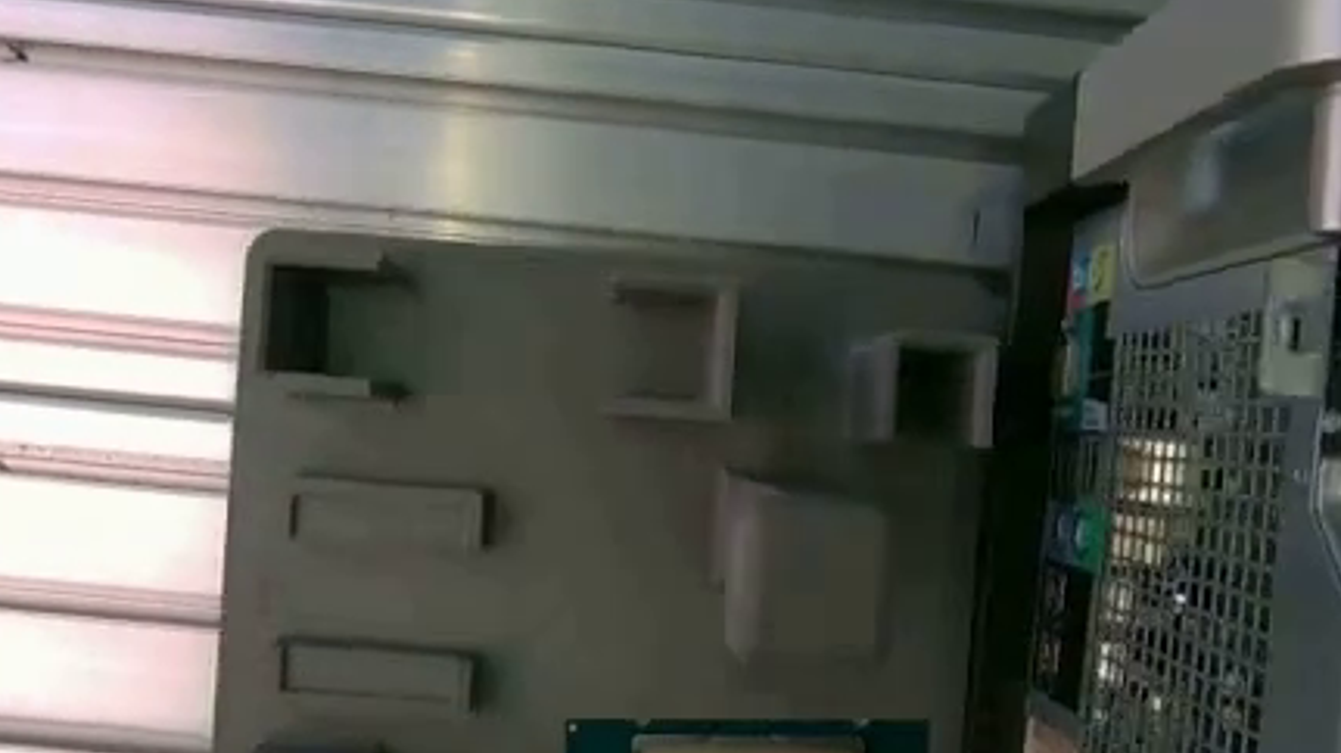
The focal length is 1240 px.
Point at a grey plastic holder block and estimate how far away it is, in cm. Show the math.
Location: (499, 536)
Endpoints: (224, 581), (966, 629)
Apparent span = √((966 − 224)² + (629 − 581)²) = 744 px
Physical span ≈ 21.5 cm
Distance = focal length × physical span / apparent span = 1240 × 21.5 / 744 = 35.8 cm
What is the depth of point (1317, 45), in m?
0.204
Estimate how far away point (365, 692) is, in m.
0.344
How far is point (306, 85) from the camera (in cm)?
36.3
